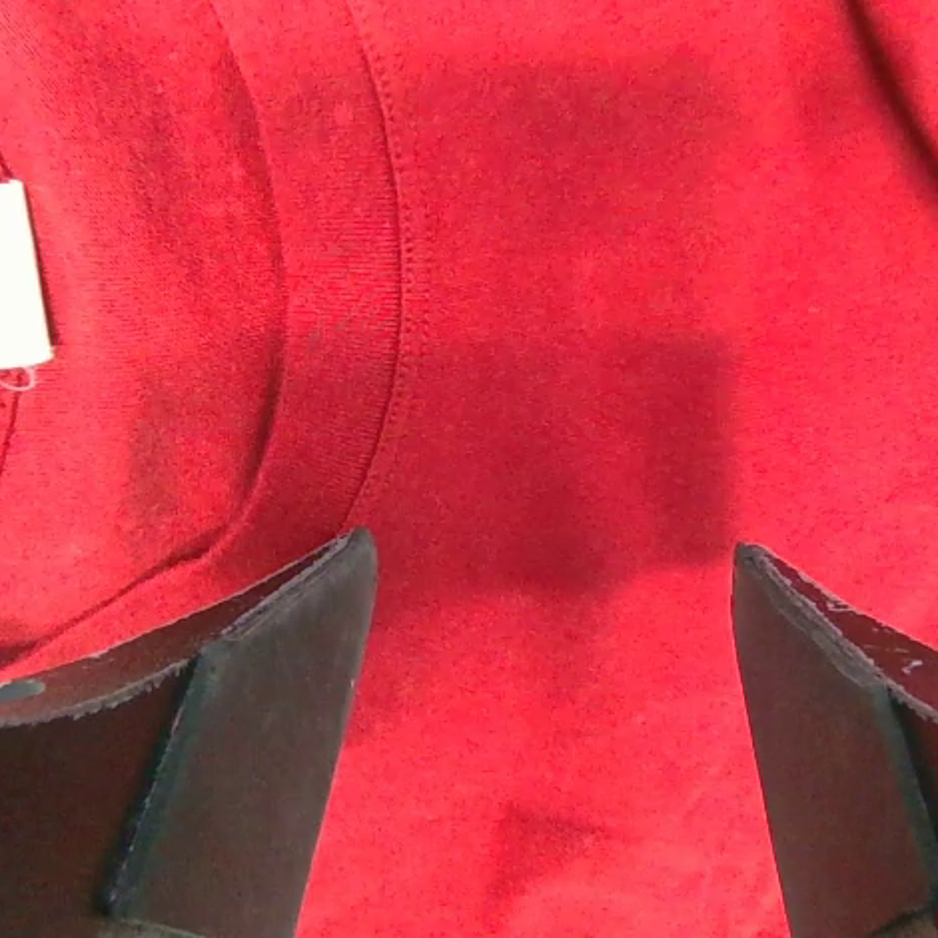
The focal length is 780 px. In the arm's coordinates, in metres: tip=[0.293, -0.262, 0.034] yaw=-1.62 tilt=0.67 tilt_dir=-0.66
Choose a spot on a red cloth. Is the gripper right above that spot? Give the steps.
Red cloth: pixel (577, 288)
Going straight down, the gripper lands at: (522, 524)
Offset right in the image: about 0.011 m
Offset up in the image: about 0.049 m
Image right, in the arm's axes = (cos(yaw), sin(yaw)) = (cos(-1.62), sin(-1.62)) = (-0.049, -0.999)
Image up, in the arm's axes = (-sin(yaw), cos(yaw)) = (0.999, -0.049)
Move = offset right * image right + offset up * image up = 0.011 * (-0.049, -0.999) + 0.049 * (0.999, -0.049) = (0.048, -0.013) m
Goal = tip + move = (0.293, -0.262) + (0.048, -0.013) = (0.341, -0.275) m
Distance to move = sqrt(0.048^2 + (-0.013)^2) = 0.050 m
Lined up (within 0.02 m)? 0.050 >= 0.02, so no
